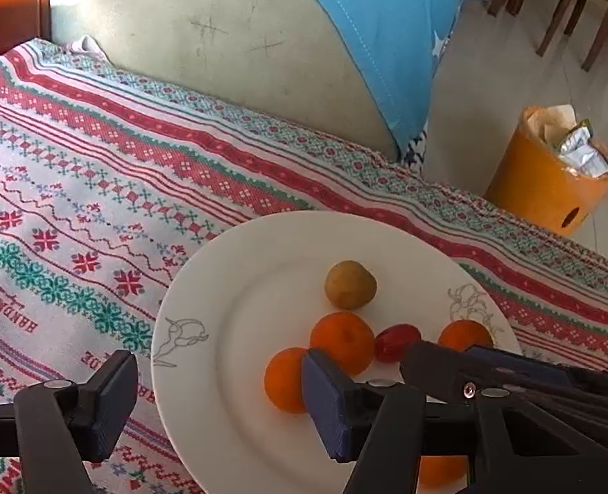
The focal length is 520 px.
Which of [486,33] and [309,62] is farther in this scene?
[486,33]

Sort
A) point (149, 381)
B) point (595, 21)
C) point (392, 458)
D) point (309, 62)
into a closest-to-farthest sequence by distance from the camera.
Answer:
1. point (392, 458)
2. point (149, 381)
3. point (309, 62)
4. point (595, 21)

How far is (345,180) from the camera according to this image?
1.157 ft

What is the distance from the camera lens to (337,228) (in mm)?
310

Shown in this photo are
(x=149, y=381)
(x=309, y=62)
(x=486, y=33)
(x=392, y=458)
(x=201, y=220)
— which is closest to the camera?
(x=392, y=458)

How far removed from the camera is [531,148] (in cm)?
71.5

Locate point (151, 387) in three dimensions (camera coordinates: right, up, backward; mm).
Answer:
(-69, -65, -224)

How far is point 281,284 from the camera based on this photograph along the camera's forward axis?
0.278m

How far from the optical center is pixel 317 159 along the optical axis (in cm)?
35.4

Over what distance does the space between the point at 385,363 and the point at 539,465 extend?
19.1cm

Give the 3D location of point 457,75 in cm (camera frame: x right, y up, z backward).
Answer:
(48.1, 51.2, -147.1)

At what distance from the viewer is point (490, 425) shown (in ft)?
0.275

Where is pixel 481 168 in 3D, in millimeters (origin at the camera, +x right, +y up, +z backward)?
(404, 173, -1115)

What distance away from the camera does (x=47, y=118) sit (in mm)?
321

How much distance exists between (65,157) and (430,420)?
29.0 cm

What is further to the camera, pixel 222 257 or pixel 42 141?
pixel 42 141

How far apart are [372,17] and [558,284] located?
227 mm

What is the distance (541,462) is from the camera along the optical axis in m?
0.069

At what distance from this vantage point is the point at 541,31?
203.2 centimetres

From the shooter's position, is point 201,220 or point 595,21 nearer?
point 201,220

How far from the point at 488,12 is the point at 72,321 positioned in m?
2.296

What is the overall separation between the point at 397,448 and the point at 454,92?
1423 millimetres

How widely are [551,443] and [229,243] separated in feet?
0.722
